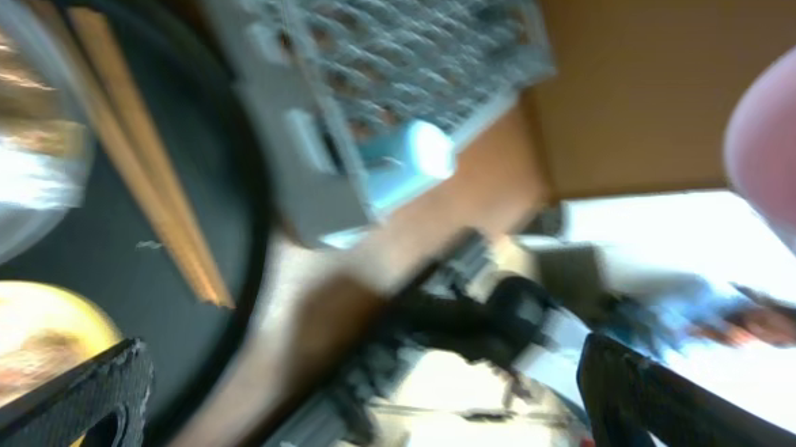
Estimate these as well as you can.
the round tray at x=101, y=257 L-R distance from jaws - left 7 inches
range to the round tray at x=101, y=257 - 12 inches
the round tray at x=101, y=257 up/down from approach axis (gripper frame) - down 4 inches
